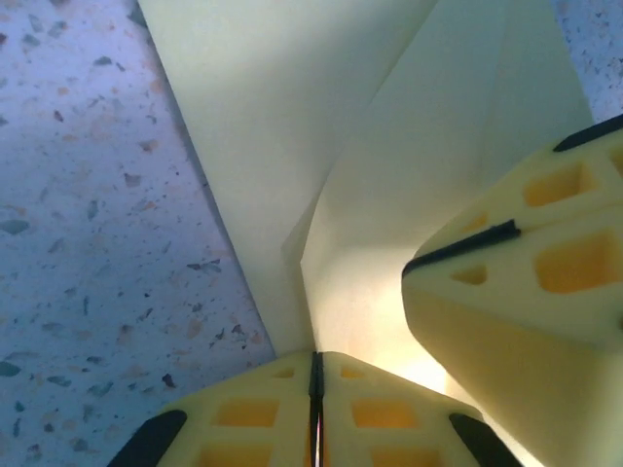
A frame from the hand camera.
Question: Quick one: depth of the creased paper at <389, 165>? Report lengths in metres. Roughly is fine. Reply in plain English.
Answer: Looking through the camera, the creased paper at <389, 165> is about 0.09 metres away.

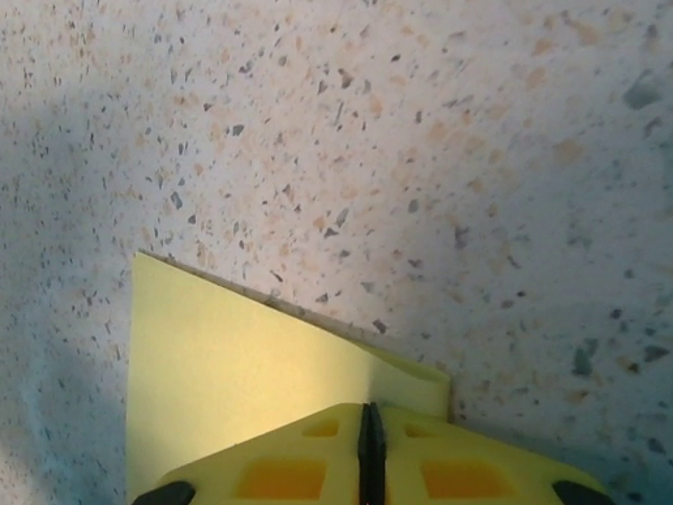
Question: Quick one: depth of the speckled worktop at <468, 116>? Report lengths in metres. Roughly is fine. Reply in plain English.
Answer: Looking through the camera, the speckled worktop at <468, 116> is about 0.08 metres away.

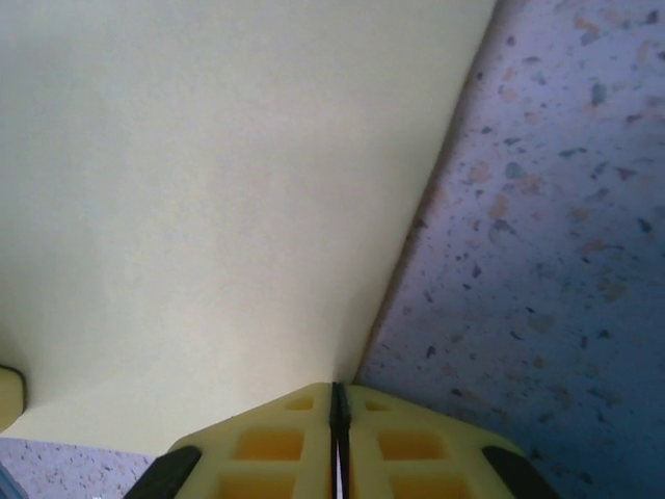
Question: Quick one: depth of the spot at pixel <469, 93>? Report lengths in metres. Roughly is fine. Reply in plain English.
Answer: Looking through the camera, the spot at pixel <469, 93> is about 0.07 metres away.

